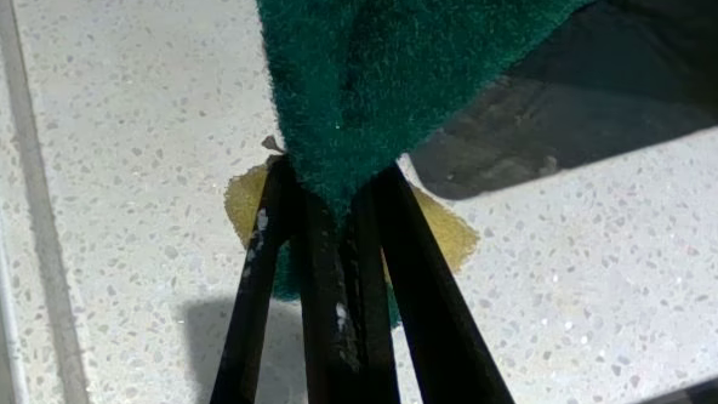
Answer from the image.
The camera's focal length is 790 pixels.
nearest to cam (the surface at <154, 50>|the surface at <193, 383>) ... surface at <193, 383>
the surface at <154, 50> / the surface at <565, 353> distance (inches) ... 8.7
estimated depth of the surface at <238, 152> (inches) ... 13.4
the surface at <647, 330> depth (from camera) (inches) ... 12.8
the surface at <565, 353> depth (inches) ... 12.5
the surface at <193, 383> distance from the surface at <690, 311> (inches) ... 7.8
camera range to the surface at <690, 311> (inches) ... 13.0
